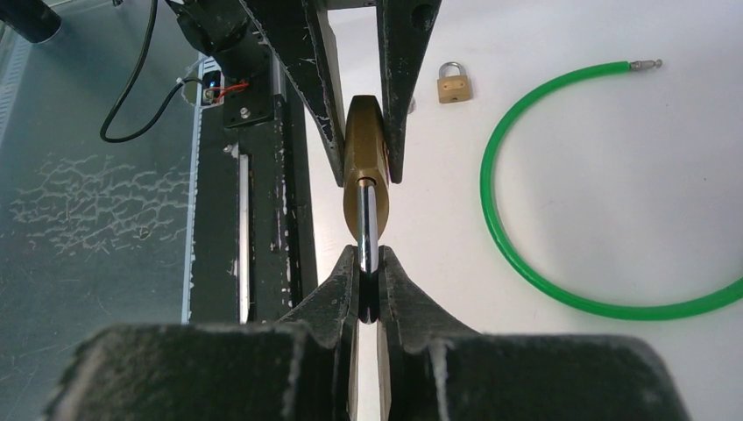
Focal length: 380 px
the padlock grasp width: 36 millimetres
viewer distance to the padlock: 454 millimetres
